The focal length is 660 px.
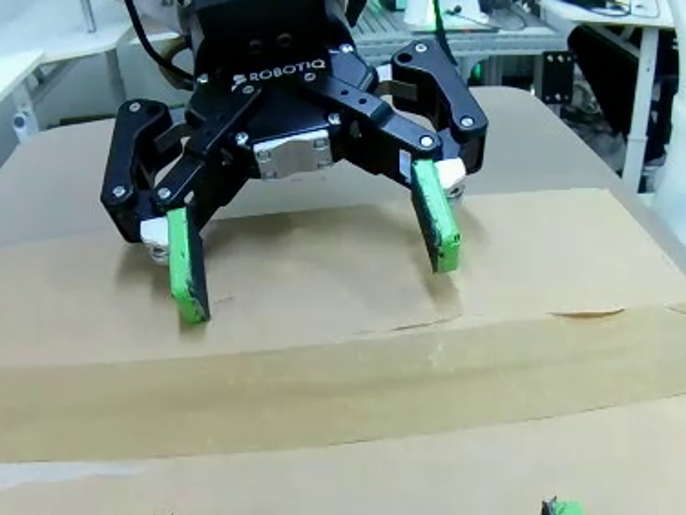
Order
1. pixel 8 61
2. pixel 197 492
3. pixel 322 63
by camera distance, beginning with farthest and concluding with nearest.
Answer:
pixel 8 61 > pixel 322 63 > pixel 197 492

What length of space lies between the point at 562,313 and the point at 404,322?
56 mm

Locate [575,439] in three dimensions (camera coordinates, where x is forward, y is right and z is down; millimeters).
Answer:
(170, 65, 49)

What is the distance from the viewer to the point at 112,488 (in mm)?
163

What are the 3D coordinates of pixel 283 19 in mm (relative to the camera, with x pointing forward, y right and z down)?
(270, -24, -102)

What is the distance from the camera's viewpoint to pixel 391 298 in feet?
0.772

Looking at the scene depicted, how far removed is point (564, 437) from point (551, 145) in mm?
488

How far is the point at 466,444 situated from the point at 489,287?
0.079 metres

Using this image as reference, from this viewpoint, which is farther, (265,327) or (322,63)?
(322,63)

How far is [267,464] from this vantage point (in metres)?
0.168

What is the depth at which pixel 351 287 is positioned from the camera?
250 mm

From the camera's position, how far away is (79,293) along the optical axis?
26.3 cm

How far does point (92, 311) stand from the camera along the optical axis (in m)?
0.250

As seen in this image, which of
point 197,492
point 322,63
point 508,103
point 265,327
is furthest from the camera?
point 508,103

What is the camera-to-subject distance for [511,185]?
21.27 inches

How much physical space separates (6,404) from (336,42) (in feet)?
0.660

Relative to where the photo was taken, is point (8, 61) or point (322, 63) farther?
point (8, 61)

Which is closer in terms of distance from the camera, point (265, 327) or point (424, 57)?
point (265, 327)

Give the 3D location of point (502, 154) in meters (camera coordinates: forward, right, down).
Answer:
(0.594, 0.147, -0.097)

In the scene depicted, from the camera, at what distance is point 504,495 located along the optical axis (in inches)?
6.10

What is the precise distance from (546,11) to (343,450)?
1833mm

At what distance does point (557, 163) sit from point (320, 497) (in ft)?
1.594

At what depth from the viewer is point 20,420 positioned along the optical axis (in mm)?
185
